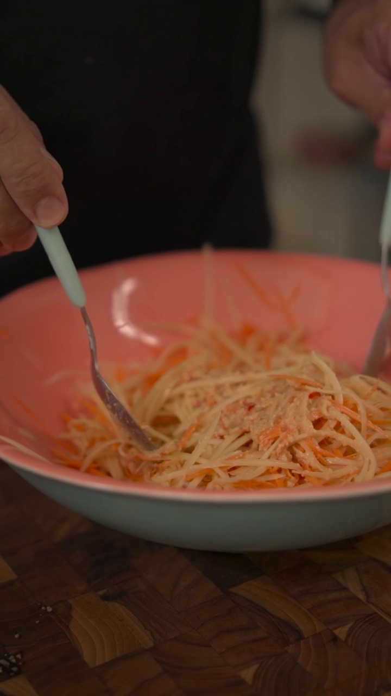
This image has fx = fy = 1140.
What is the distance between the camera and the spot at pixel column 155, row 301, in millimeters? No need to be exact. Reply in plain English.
I'd estimate 828 millimeters.
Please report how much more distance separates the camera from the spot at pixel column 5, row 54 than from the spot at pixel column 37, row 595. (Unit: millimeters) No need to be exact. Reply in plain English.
Looks like 191 millimeters.
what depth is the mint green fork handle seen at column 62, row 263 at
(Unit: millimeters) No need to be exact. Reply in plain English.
Maybe 641 millimeters.
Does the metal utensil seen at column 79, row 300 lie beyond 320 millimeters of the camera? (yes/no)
Yes
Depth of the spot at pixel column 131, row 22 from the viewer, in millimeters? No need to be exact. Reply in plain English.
About 838 millimeters.
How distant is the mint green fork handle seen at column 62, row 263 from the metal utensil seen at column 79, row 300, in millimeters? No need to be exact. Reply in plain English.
Roughly 24 millimeters.
